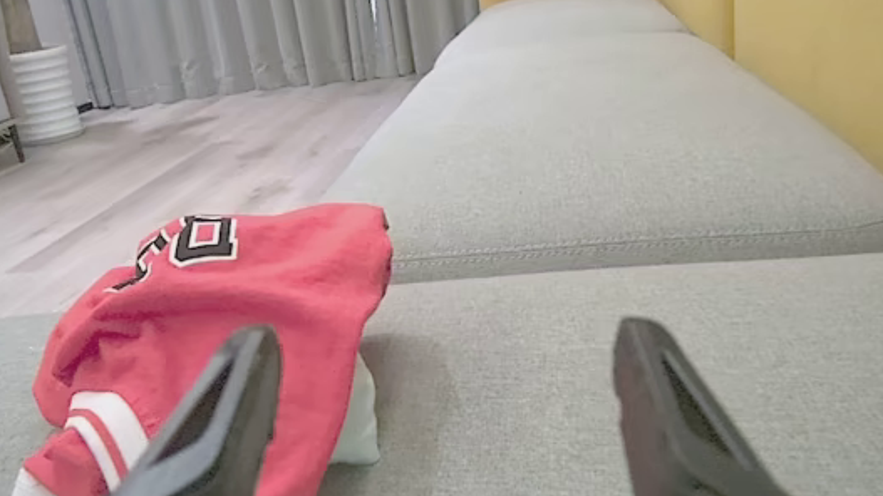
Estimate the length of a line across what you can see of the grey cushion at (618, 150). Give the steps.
Real size ≈ 49.7 cm
Opposite edges: (347, 168), (835, 137)
Size in the image = √((835 − 347)² + (168 − 137)²) = 489 px
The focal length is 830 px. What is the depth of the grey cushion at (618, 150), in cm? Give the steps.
Depth = focal length × real size ÷ size in the image = 830 × 49.7 ÷ 489 = 84.4 cm
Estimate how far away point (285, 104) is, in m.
3.478
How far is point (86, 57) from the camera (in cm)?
402.9
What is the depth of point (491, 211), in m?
0.709
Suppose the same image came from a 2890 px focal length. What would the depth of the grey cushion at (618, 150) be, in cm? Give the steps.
Depth = focal length × real size ÷ size in the image = 2890 × 49.7 ÷ 489 = 293.7 cm
